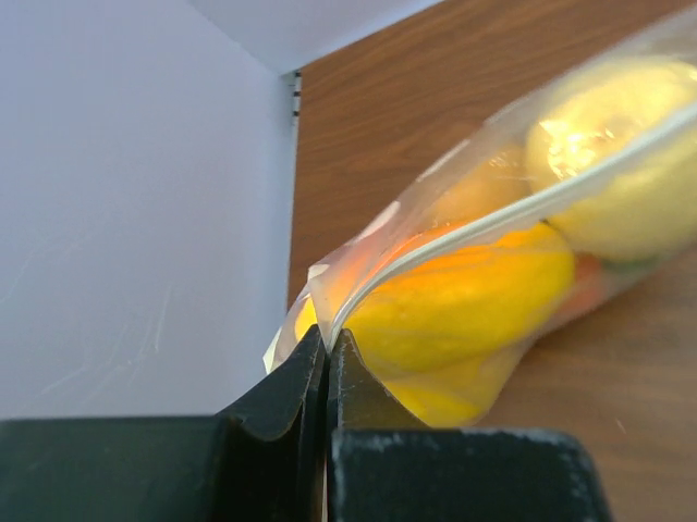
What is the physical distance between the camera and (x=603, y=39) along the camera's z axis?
1.100 ft

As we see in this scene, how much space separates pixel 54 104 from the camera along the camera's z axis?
32.3 cm

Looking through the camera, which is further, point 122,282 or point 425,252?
point 122,282

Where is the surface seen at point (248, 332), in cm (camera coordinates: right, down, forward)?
(-11.7, 7.4, 46.4)

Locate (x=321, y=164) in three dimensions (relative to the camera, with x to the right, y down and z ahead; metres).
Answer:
(-0.038, -0.112, 0.474)

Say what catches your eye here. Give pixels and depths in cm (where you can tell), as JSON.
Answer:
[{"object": "zip-top bag", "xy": [457, 179]}, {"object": "fake food", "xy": [468, 306], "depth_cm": 17.1}, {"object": "white wall", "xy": [132, 196], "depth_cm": 36.8}]

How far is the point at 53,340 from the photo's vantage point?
11.93 inches

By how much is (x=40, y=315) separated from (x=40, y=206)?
0.080 m

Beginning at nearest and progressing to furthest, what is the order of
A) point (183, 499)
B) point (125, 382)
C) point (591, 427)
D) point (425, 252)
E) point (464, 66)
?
point (183, 499)
point (425, 252)
point (591, 427)
point (125, 382)
point (464, 66)

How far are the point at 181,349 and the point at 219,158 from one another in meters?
0.206

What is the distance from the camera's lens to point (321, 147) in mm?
481

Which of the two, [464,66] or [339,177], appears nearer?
[464,66]

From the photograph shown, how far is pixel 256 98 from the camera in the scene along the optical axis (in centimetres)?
52.2

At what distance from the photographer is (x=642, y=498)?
0.261 metres

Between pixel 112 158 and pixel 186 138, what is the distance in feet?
0.279

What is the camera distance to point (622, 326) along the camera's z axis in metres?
0.287

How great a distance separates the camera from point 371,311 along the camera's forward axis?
16.2 centimetres

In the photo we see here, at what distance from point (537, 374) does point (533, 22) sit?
0.995 feet
